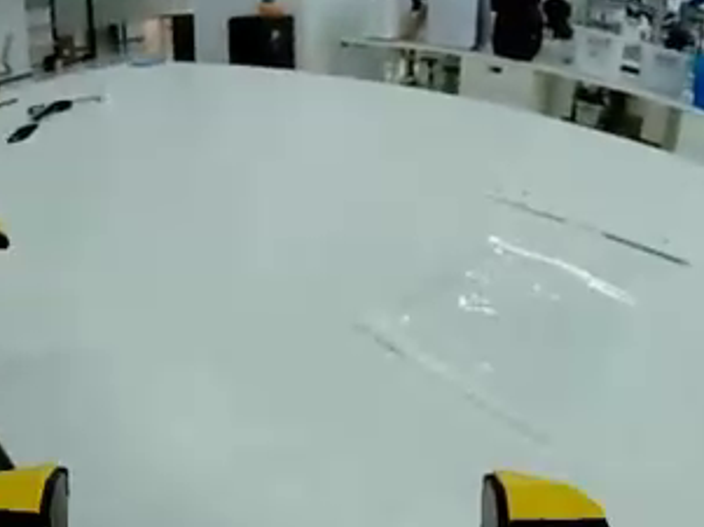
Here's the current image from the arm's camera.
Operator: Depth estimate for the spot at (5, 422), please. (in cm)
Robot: 24.6
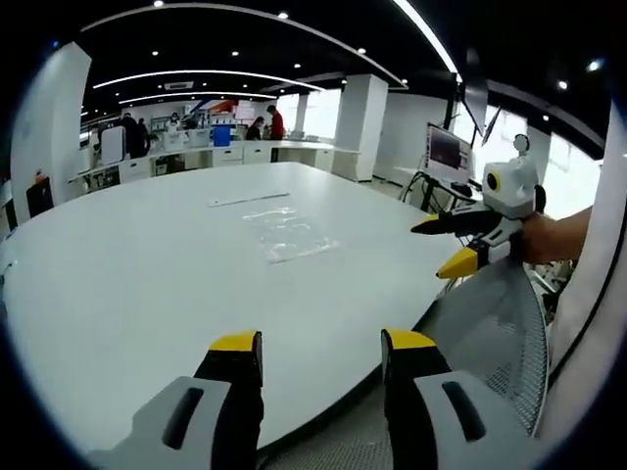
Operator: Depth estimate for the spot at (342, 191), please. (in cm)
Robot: 86.8
